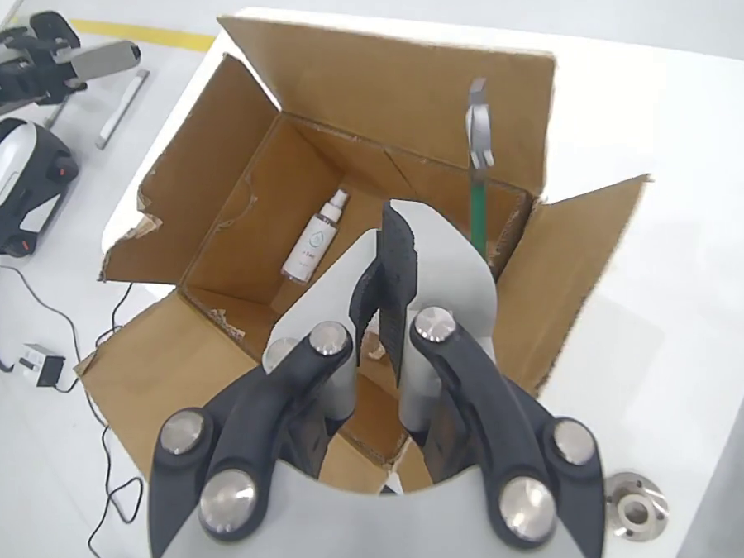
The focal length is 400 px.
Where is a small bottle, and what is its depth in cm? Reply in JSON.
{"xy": [319, 234], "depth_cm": 52.7}
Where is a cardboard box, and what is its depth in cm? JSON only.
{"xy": [370, 119], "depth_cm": 35.4}
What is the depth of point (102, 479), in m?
1.306
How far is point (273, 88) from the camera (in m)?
0.405
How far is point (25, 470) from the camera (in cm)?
145.2
